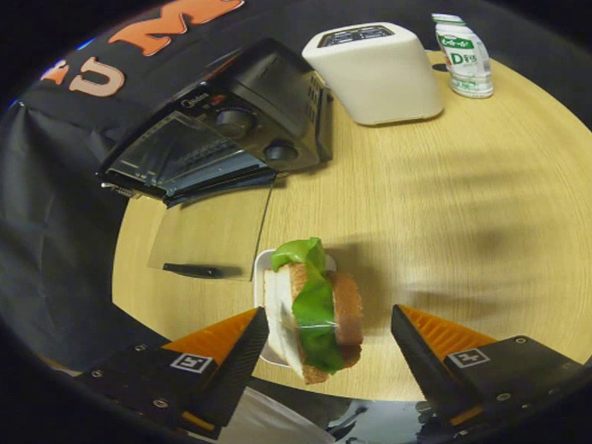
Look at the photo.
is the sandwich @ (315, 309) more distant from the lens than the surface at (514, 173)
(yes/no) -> no
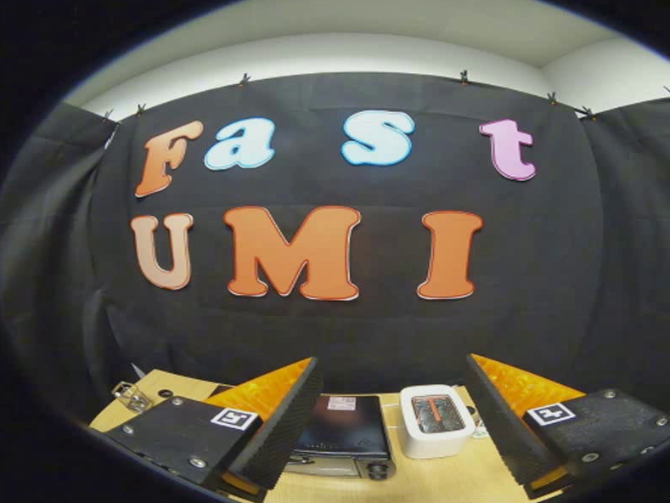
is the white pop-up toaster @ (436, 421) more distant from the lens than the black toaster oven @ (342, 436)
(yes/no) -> yes
